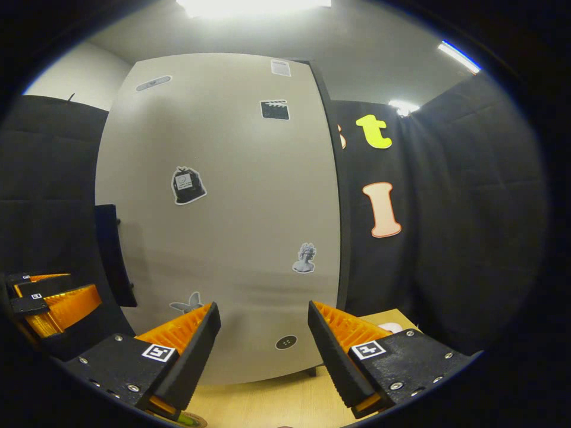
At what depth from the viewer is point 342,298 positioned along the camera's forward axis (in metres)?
0.277

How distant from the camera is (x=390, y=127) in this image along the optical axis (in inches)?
35.01

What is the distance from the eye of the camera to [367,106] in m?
0.921

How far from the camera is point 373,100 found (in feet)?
3.044

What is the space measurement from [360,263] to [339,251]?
1.975 feet

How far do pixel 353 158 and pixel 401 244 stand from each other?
1.728 feet

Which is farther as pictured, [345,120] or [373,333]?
[345,120]

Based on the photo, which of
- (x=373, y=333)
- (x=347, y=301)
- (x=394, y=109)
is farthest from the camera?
(x=394, y=109)

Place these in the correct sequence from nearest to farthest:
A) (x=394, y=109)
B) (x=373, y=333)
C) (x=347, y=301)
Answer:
1. (x=373, y=333)
2. (x=347, y=301)
3. (x=394, y=109)

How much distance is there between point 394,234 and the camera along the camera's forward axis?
795mm

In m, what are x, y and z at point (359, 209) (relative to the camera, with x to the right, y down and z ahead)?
(0.343, -0.024, 0.829)

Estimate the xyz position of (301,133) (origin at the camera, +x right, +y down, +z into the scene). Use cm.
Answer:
(2.7, -13.2, 25.1)

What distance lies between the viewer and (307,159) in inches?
9.94

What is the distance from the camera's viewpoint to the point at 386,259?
0.779 m

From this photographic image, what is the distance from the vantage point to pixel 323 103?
0.275 meters

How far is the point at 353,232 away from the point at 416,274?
0.441 metres

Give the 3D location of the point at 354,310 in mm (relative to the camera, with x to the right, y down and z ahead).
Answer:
(345, 511, 751)

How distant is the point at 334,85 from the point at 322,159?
3.824 ft

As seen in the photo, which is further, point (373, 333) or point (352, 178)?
point (352, 178)

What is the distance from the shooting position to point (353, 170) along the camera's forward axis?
861 millimetres

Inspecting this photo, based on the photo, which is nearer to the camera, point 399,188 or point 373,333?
point 373,333

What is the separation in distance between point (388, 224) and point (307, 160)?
0.730m

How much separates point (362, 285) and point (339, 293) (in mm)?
606
